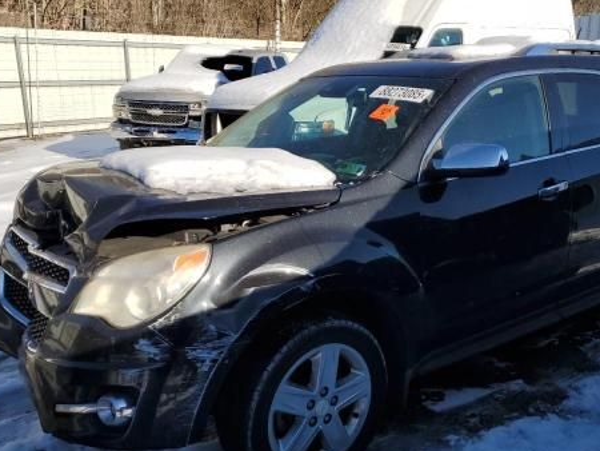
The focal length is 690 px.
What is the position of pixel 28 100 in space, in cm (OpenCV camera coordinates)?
(-550, -252, 1459)

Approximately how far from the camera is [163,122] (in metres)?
10.7

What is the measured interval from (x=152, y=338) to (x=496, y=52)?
252cm

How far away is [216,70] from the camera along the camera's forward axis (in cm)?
1229

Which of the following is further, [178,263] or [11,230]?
[11,230]

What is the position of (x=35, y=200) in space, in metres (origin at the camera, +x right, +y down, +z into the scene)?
(-1.22, -0.11, 3.28)

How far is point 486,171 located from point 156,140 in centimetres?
823

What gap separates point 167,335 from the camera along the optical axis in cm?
238

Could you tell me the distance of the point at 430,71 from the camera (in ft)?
11.4

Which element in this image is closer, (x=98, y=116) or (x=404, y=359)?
(x=404, y=359)

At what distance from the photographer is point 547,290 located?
350cm

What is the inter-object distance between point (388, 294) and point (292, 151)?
102cm

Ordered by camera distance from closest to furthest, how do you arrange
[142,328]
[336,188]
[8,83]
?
[142,328]
[336,188]
[8,83]

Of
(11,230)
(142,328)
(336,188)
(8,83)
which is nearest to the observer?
(142,328)

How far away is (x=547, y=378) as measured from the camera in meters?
3.68

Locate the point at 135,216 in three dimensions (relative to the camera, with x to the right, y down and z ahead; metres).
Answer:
(-0.59, -0.03, 2.53)

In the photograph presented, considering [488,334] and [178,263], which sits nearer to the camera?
[178,263]

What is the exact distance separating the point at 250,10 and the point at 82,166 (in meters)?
23.5

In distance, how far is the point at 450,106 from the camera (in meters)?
3.18

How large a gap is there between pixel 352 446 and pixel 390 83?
1.81 metres

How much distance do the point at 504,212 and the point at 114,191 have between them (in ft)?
5.75

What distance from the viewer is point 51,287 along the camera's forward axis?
2.80 m

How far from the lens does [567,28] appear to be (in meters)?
9.44
